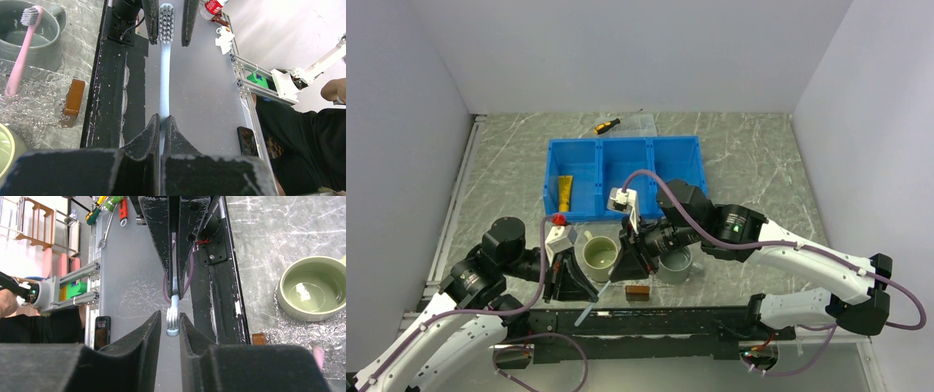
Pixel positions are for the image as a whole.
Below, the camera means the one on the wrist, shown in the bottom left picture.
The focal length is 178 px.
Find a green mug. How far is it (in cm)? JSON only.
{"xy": [310, 316], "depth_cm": 27.0}
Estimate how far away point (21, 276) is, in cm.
198.4
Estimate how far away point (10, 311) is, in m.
0.775
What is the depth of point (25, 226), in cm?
203.4
